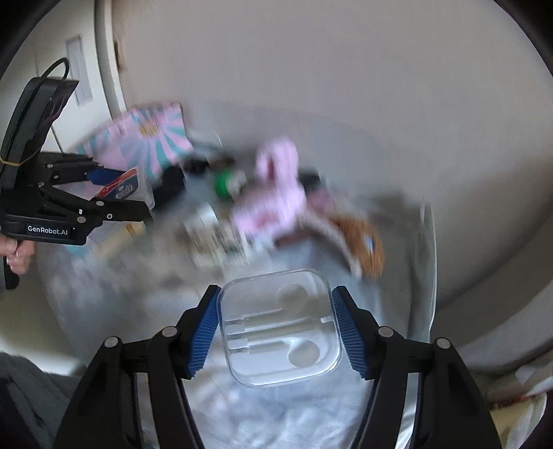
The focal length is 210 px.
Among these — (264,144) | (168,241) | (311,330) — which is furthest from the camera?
(264,144)

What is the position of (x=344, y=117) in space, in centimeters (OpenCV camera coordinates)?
(8.9, -15.0, 24.0)

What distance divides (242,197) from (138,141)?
205 mm

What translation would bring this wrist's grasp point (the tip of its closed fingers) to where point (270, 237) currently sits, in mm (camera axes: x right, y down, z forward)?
(-8, -29, 103)

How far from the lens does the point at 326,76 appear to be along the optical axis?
0.698 ft

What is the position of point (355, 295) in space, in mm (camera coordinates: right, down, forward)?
(82, 67, 203)

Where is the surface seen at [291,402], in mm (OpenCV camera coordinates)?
(12, 146, 137)

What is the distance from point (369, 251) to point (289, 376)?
0.504 feet

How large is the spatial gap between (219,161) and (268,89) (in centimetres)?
14.5

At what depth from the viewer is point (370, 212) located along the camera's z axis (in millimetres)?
278

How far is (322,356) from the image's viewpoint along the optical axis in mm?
87

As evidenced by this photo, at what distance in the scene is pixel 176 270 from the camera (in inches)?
8.43

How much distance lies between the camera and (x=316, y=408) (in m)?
0.133

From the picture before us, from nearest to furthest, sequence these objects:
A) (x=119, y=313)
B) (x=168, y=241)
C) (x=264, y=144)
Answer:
1. (x=119, y=313)
2. (x=168, y=241)
3. (x=264, y=144)

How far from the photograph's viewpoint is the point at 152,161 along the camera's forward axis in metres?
0.306

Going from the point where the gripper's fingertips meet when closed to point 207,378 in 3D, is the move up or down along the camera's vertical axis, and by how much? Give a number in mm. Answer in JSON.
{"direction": "down", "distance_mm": 94}

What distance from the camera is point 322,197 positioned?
11.40 inches

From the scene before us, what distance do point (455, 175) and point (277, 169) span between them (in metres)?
0.239

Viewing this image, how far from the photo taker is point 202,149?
0.377 metres

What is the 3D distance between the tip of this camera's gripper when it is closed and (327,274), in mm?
105

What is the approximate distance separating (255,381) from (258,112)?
34.3cm

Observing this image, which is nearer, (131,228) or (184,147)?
(131,228)

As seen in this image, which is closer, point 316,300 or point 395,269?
point 316,300

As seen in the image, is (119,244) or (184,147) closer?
(119,244)

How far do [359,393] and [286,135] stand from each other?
0.345 metres

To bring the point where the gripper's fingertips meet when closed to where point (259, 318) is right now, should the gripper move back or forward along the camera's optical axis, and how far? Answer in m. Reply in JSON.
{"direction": "back", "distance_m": 0.033}

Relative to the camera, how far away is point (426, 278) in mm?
184
